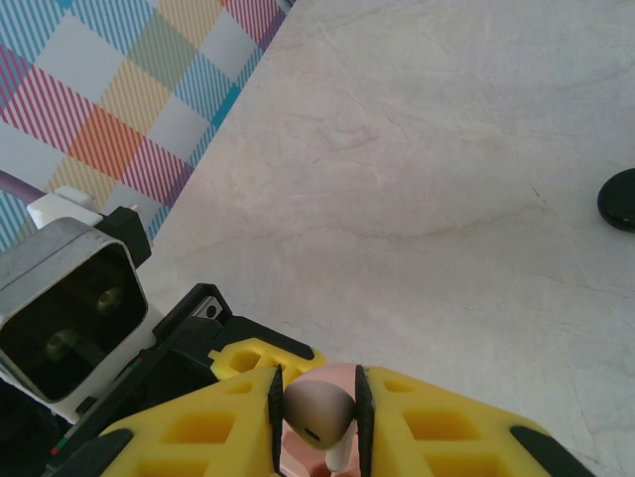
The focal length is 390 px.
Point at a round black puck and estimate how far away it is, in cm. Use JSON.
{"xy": [619, 199], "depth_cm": 27.9}
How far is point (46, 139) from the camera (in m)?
0.562
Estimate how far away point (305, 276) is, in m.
0.443
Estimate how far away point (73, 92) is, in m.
0.567
